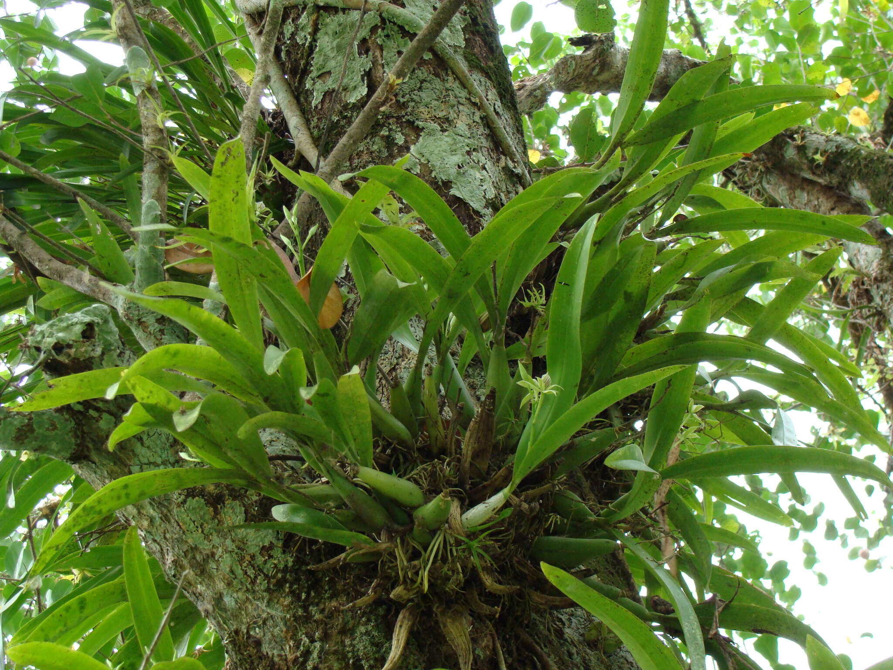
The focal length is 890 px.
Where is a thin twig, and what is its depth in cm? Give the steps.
Location: (81, 113)
Edges: (18, 70), (141, 146)
Apparent size = √((141 - 18)² + (146 - 70)²) = 145 px
Actual size ≈ 15.3 cm
Distance = focal length · actual size / apparent size = 890 · 15.3 / 145 = 93.9 cm
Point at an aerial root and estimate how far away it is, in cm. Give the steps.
Location: (352, 555)
Edges: (310, 568), (393, 543)
Apparent size = √((393 - 310)² + (568 - 543)²) = 87 px
Actual size ≈ 6.4 cm
Distance = focal length · actual size / apparent size = 890 · 6.4 / 87 = 65.5 cm
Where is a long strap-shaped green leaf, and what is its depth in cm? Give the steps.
Location: (127, 497)
Edges: (31, 566), (242, 473)
Apparent size = √((242 - 31)² + (566 - 473)²) = 231 px
Actual size ≈ 16.1 cm
Distance = focal length · actual size / apparent size = 890 · 16.1 / 231 = 62.0 cm
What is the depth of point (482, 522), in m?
0.658
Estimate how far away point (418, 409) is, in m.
0.730
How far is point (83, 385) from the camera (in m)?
0.627
